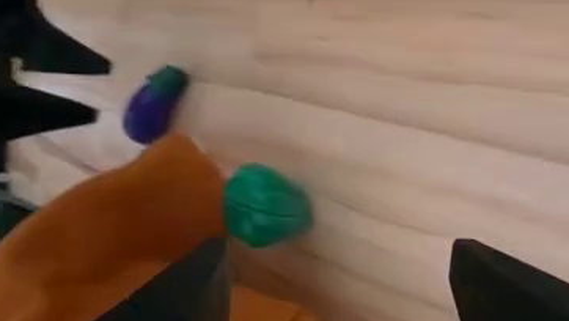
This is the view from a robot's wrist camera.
Less than 18 centimetres between the lens and pixel <521, 315>?
Answer:
Yes.
What's the camera depth reading for pixel <373, 47> (cm)?
Answer:
30.5 centimetres.
Going by depth from the camera, is pixel <469, 51> the nearer one relative to pixel <219, 307>?
Answer:
No.
is pixel <379, 307> further away than 60 centimetres from cam
Answer:
No.
Give me the depth of pixel <359, 285>. Report lengths in cm.
Answer:
31.0 centimetres.
Distance of pixel <326, 238> from the lens (cm)?
Answer:
32.8 centimetres.
